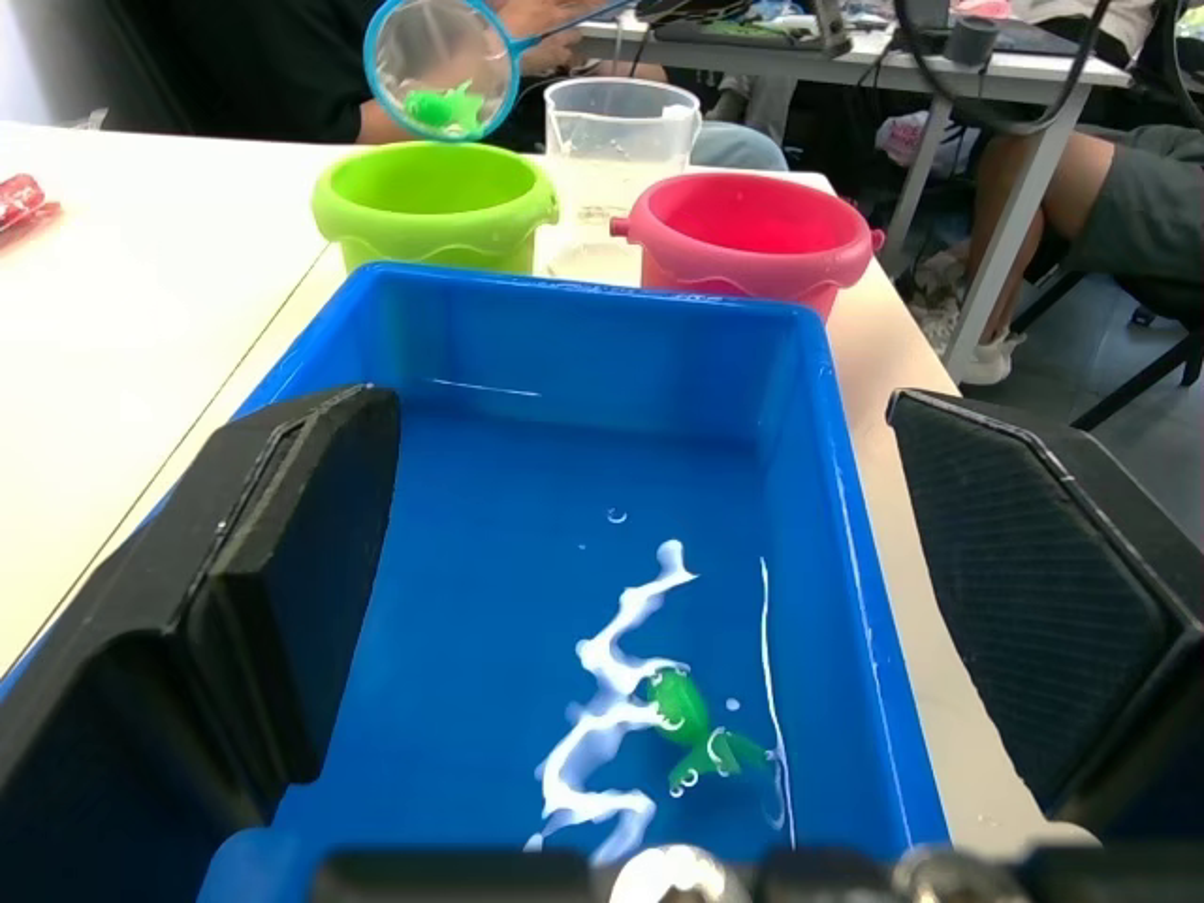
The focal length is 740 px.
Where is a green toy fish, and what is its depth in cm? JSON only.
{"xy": [721, 753], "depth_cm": 20.6}
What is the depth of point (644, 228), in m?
0.338
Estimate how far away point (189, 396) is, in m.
0.366
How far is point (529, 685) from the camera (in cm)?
22.9
